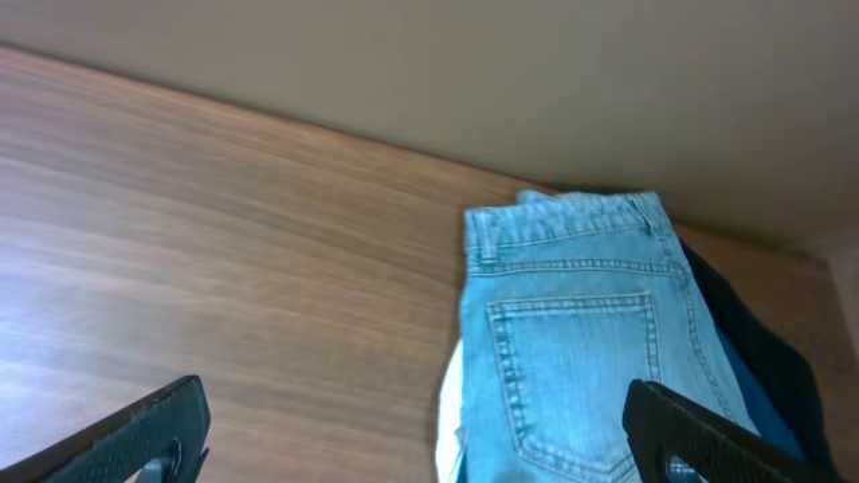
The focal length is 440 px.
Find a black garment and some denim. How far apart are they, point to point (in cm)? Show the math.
Black garment: at (780, 368), depth ~ 37.8 cm
Denim: at (585, 319), depth ~ 32.8 cm
Gap in the image plane ~ 19.8 cm
Depth gap = 37.8 - 32.8 = 5.0 cm
Total distance = sqrt(gap in the image plane**2 + depth gap**2) = sqrt(19.8**2 + 5.0**2) = 20.4 cm
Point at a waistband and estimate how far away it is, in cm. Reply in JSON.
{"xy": [573, 213], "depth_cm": 38.1}
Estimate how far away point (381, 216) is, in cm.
37.5
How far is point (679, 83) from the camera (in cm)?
30.2
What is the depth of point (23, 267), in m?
0.292
